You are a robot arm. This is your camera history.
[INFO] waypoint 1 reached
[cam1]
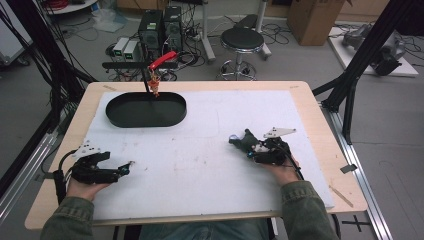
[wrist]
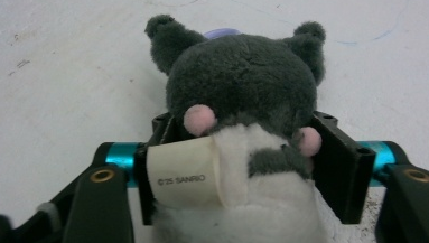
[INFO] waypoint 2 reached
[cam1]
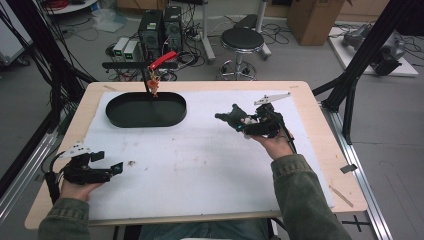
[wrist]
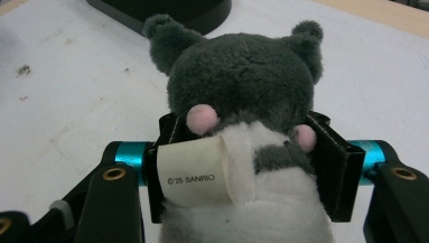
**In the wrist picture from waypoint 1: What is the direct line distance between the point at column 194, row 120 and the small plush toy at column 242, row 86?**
Looks like 18 mm.

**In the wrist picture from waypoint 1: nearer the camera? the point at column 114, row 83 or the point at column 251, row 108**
The point at column 251, row 108 is closer to the camera.

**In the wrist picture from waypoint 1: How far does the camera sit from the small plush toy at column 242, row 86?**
Maybe 74 mm.

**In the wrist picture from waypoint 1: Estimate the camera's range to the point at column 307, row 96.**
Depth: 79 mm.

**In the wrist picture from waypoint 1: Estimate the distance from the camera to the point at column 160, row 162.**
It's roughly 65 mm from the lens.

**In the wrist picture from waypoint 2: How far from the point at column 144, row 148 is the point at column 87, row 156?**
Looks like 200 mm.

